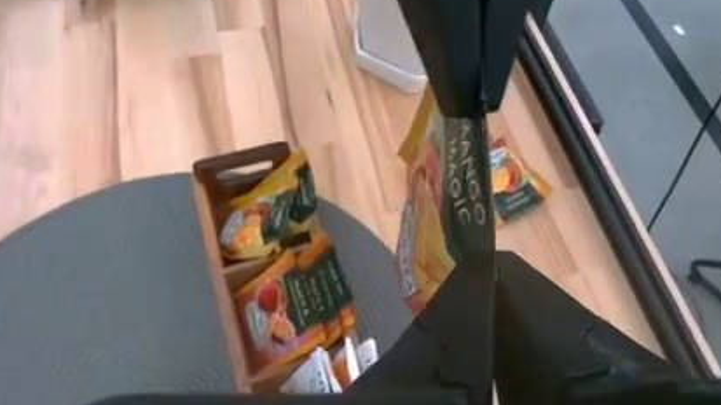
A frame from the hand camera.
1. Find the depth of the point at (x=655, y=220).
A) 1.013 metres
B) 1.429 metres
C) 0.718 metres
B) 1.429 metres
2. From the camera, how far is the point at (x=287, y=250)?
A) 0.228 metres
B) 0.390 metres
B) 0.390 metres
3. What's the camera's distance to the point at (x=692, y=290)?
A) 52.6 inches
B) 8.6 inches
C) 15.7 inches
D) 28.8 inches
A) 52.6 inches
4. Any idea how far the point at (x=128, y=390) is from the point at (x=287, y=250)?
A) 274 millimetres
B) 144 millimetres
B) 144 millimetres
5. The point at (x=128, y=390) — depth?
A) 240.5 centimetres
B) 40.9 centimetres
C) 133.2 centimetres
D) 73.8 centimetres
B) 40.9 centimetres
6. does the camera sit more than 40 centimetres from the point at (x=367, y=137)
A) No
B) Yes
B) Yes
